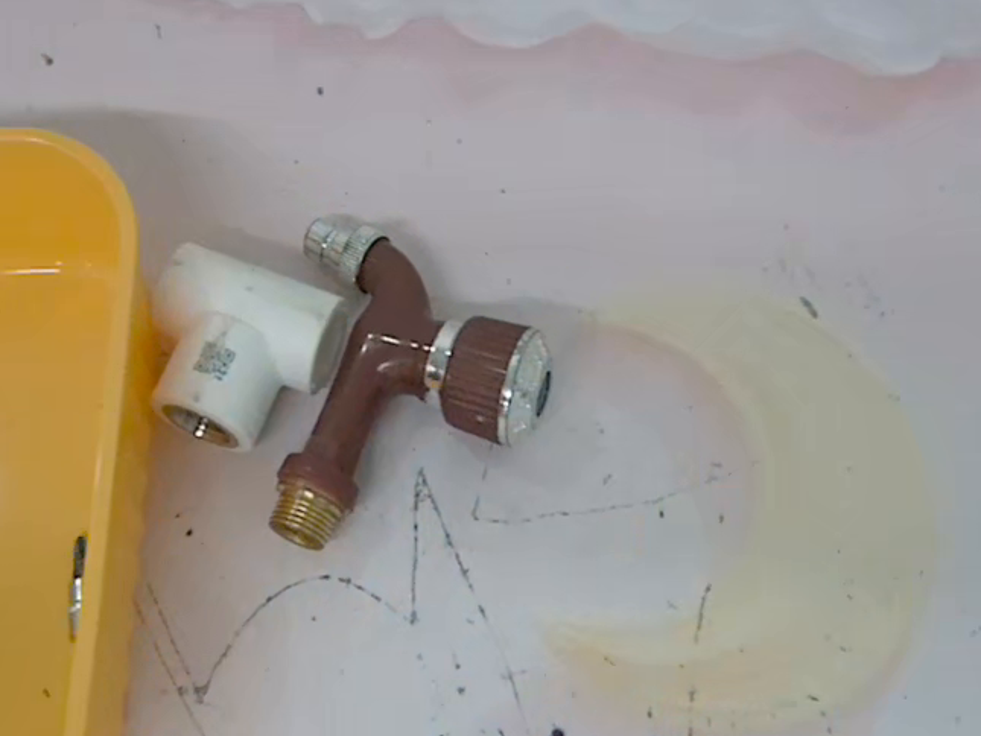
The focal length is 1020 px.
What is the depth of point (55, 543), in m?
0.348
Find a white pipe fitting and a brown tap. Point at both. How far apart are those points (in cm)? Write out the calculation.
White pipe fitting: pixel (250, 327), depth ≈ 34.4 cm
Brown tap: pixel (484, 358), depth ≈ 33.3 cm
Gap across the image ≈ 7.9 cm
Depth gap = 34.4 - 33.3 = 1.1 cm
Total distance = sqrt(gap across the image^2 + depth gap^2) = sqrt(7.9^2 + 1.1^2) = 8.0 cm
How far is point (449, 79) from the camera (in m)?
0.429
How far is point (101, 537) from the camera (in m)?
0.282
